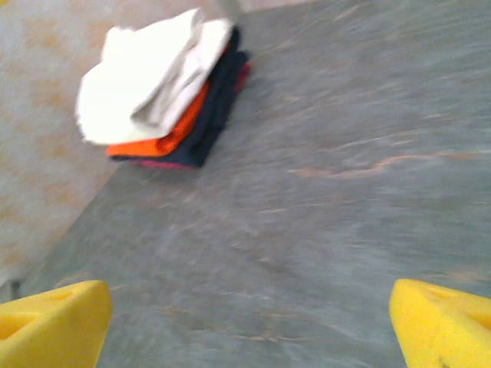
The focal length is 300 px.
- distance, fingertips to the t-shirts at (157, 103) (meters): 0.334
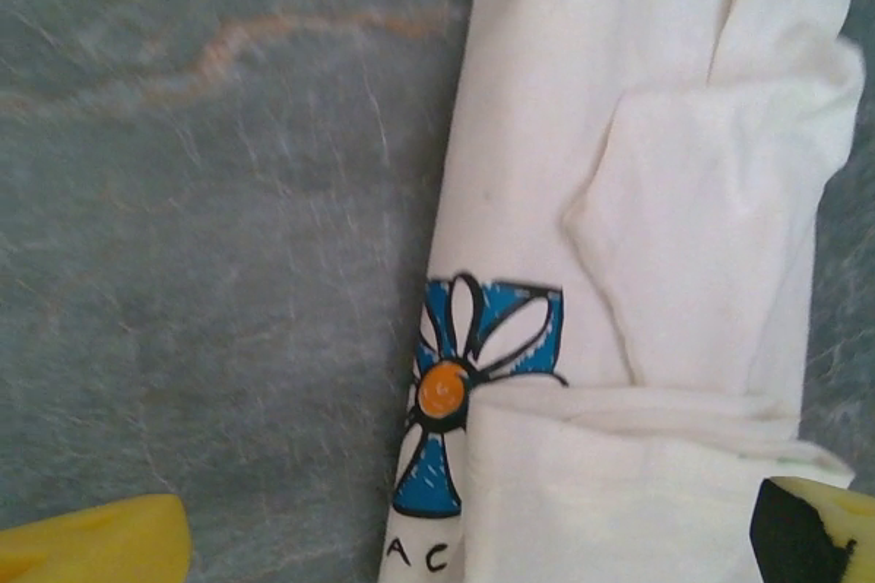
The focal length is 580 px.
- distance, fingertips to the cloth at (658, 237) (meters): 0.143
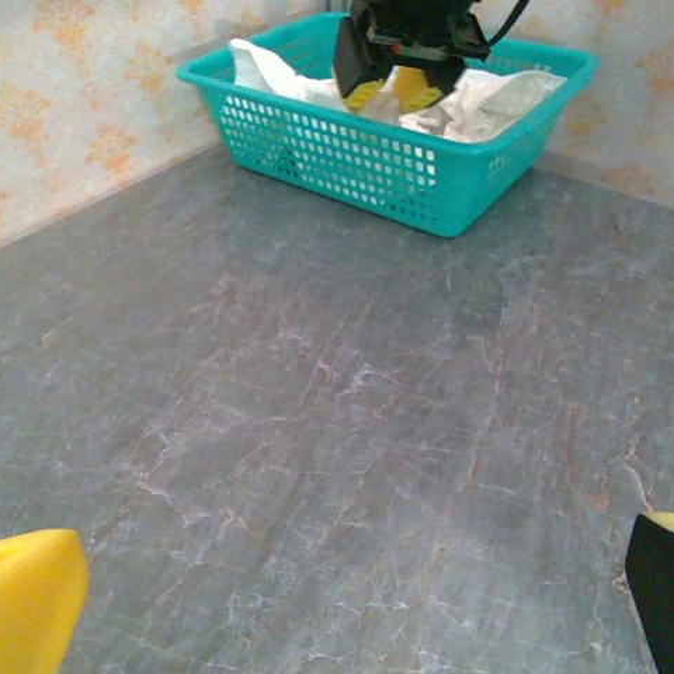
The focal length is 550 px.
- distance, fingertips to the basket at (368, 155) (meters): 0.415
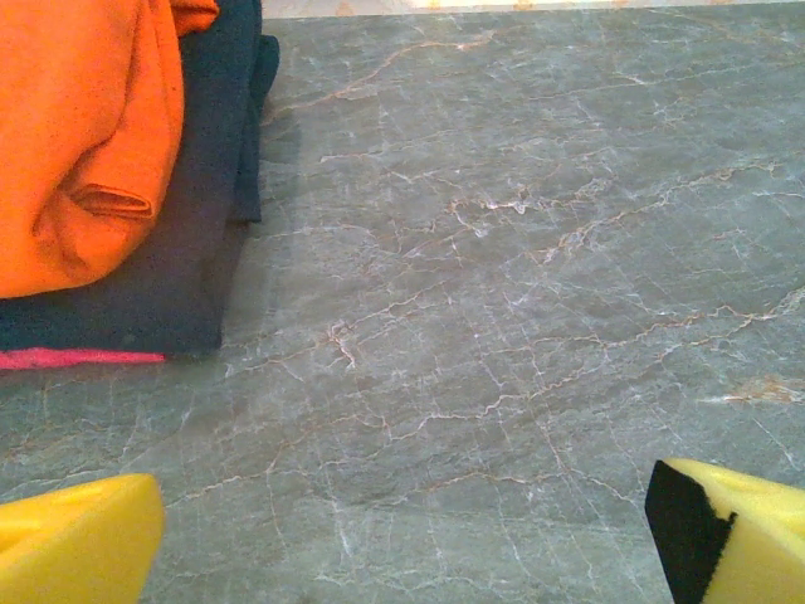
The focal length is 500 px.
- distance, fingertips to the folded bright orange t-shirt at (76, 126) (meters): 0.146
